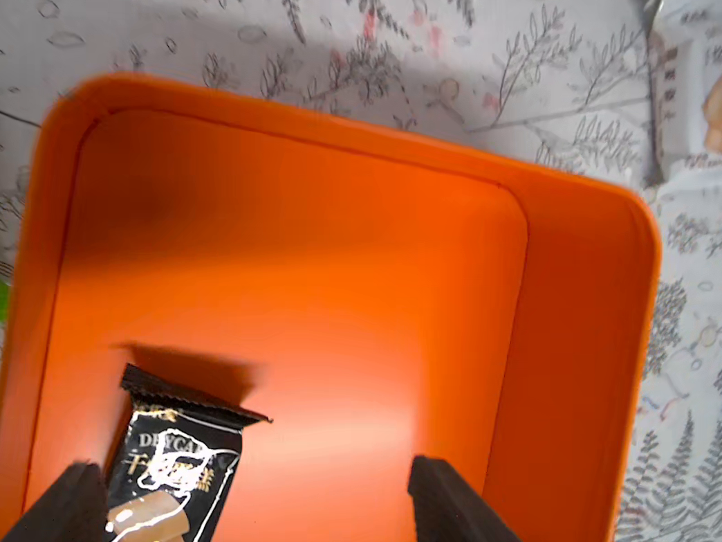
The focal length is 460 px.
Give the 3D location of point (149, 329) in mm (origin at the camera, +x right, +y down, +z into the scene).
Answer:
(-78, 21, 163)

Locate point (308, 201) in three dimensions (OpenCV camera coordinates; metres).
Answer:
(-0.021, -0.025, 0.179)

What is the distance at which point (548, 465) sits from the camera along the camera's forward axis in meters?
0.21

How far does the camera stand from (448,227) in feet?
0.67

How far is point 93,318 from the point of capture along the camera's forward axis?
0.506ft

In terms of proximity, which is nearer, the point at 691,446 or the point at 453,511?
the point at 453,511

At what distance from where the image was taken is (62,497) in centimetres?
7.5

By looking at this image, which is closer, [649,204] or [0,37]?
[0,37]

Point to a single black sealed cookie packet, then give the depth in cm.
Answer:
(172, 489), 15.7 cm

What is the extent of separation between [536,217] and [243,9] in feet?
0.47

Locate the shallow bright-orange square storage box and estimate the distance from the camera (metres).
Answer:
(296, 245), 0.180 metres

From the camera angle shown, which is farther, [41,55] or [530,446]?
[530,446]

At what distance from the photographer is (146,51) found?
148 mm

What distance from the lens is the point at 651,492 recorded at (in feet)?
0.89

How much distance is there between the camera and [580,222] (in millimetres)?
195

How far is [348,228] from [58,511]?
0.14 meters

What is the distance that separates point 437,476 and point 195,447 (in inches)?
3.74

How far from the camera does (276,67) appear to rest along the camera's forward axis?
16.8cm

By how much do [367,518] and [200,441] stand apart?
87 mm
